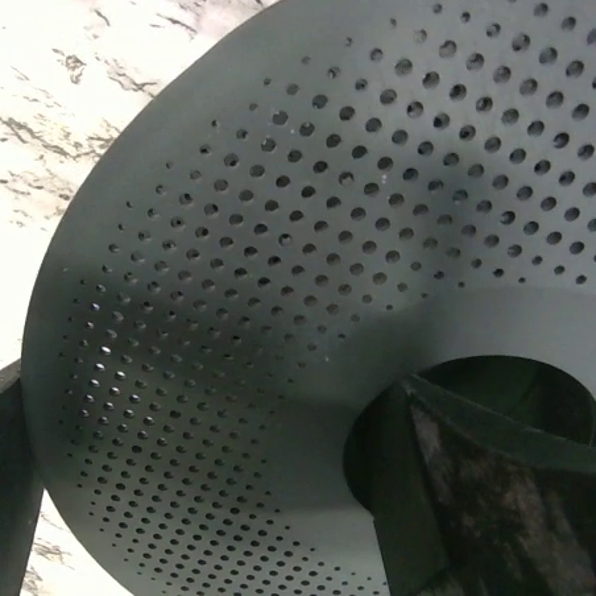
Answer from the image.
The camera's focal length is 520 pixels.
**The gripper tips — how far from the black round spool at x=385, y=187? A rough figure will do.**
8 cm

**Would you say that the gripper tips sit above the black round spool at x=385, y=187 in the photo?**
no

